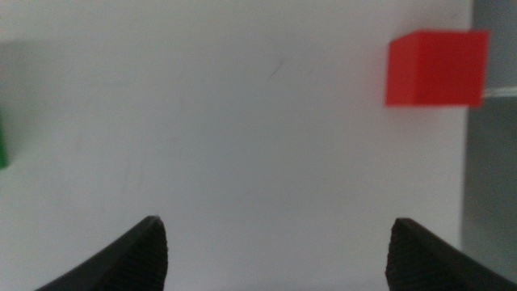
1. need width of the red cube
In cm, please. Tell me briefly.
About 7.2 cm.
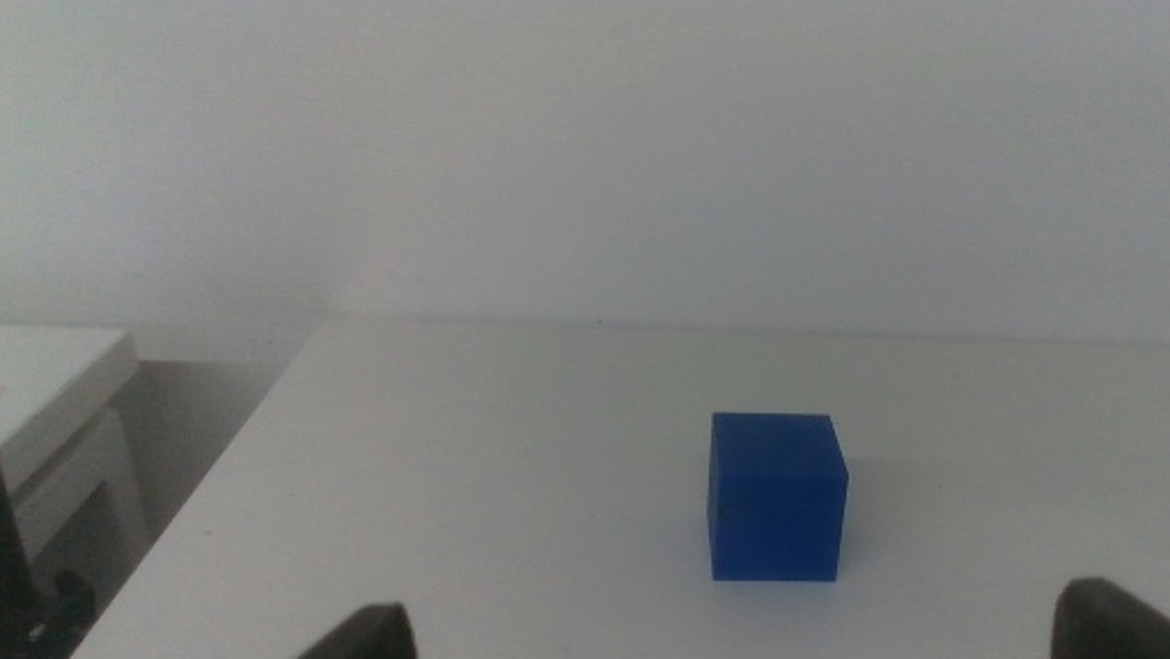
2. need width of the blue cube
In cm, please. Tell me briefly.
About 5.1 cm.
